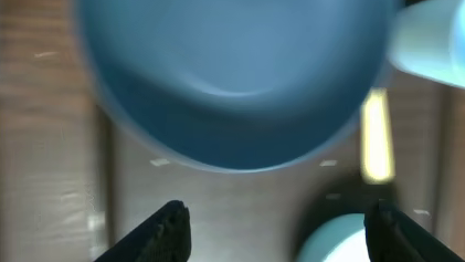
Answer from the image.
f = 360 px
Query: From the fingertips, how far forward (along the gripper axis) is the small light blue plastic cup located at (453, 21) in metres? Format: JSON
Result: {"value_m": 0.153}
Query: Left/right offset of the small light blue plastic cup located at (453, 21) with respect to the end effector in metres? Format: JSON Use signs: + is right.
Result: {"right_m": 0.114}
